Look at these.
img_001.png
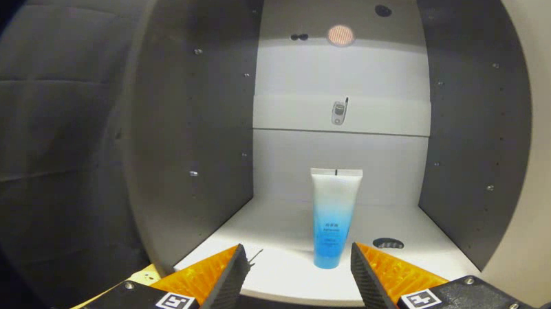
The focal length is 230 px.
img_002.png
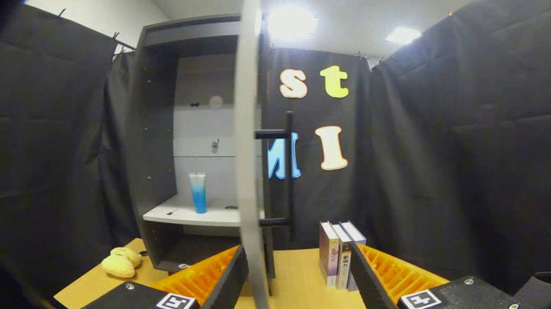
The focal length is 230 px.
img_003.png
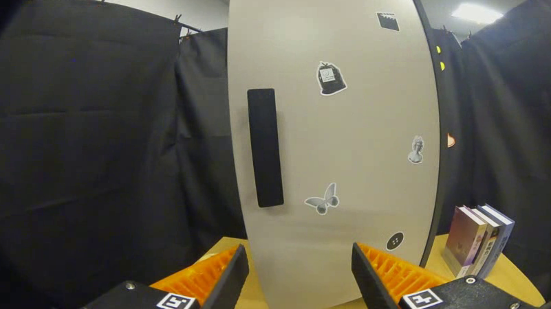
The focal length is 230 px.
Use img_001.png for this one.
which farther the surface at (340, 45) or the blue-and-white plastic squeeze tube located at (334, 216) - The surface at (340, 45).
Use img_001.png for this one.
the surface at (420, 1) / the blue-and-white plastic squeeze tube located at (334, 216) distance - 19.4 in.
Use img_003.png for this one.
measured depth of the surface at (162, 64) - 35.9 in.
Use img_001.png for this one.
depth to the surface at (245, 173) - 15.4 in.
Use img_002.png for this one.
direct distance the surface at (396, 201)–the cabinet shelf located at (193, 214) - 36.2 in.
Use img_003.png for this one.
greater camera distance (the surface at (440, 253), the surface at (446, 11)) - The surface at (446, 11).
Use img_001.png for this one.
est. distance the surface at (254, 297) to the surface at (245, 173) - 9.8 in.
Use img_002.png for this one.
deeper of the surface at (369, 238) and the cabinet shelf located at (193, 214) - The surface at (369, 238).
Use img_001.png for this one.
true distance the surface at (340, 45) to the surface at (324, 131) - 7.5 in.
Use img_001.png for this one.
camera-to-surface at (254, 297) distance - 6.9 in.
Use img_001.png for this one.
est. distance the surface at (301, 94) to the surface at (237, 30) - 6.8 in.
